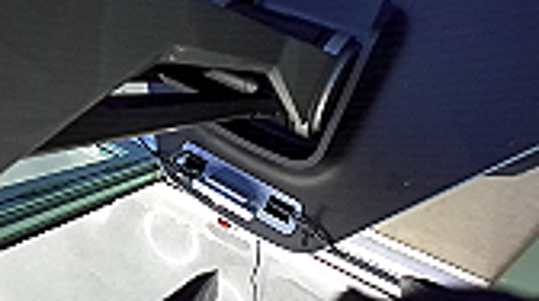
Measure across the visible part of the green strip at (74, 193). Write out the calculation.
True size ≈ 11.7 cm
Endpoints: (65, 172), (83, 214)
Size in pixels = √((83 - 65)² + (214 - 172)²) = 46 px
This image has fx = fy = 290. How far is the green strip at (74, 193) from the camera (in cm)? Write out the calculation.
Depth = focal length × true size / size in pixels = 290 × 11.7 / 46 = 73.8 cm
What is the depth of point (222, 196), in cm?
42.8
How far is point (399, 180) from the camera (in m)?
0.338
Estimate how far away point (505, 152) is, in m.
0.296
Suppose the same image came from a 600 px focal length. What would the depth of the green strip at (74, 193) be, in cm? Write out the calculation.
Depth = focal length × true size / size in pixels = 600 × 11.7 / 46 = 152.6 cm
